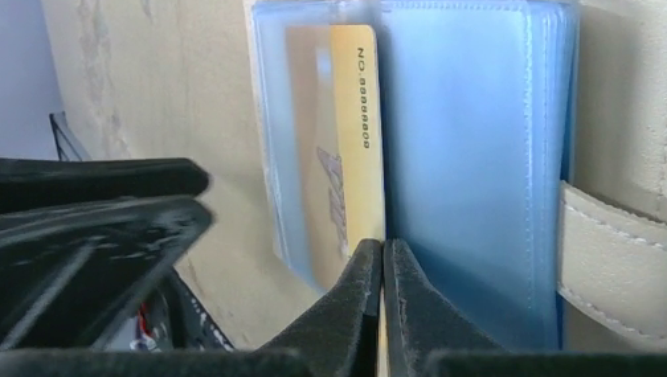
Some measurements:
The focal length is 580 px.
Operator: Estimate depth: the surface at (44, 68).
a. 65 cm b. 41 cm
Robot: a
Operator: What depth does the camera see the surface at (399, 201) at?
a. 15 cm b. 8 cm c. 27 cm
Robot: a
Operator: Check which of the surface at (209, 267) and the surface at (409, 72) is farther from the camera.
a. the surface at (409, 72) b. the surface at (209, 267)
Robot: b
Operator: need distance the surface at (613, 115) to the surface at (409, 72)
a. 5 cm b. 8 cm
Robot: a
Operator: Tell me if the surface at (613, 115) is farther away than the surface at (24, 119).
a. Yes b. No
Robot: b
